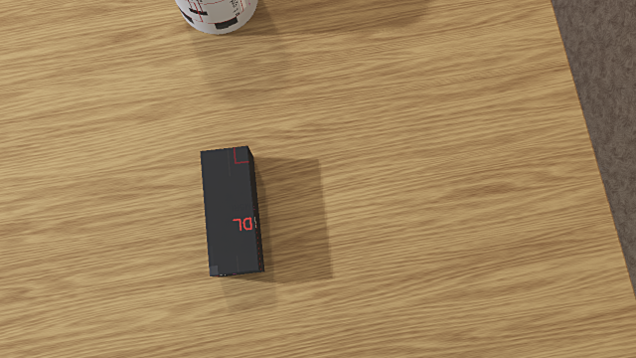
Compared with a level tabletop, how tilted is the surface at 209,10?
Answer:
90 deg
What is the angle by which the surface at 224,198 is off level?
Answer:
0 deg
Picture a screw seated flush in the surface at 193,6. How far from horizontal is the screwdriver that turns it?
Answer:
0 deg
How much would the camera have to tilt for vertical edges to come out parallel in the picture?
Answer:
79 deg
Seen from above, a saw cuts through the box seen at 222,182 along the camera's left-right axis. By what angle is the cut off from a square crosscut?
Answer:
6 deg
